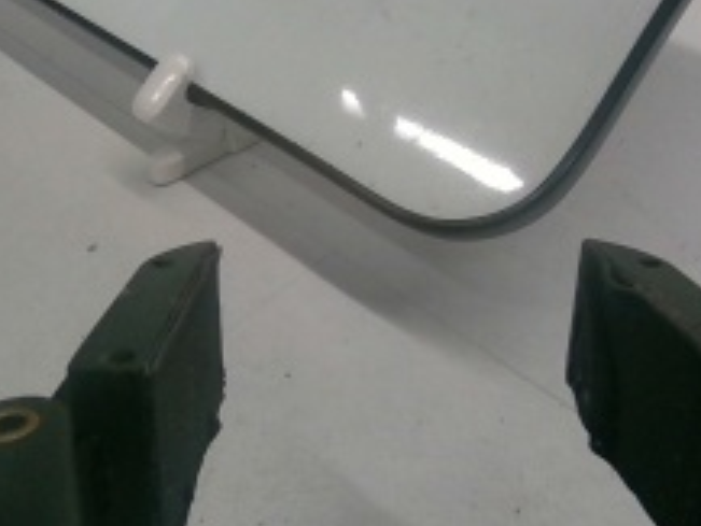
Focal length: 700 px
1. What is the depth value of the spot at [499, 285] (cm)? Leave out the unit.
19.8
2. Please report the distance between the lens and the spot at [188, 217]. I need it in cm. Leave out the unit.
21.1
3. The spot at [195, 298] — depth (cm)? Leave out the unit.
8.7
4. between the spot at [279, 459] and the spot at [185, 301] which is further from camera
spot at [279, 459]
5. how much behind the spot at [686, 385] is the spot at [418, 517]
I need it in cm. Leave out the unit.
7.4
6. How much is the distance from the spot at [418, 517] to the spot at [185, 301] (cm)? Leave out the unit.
8.9
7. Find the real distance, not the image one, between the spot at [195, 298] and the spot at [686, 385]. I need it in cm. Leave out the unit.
5.7
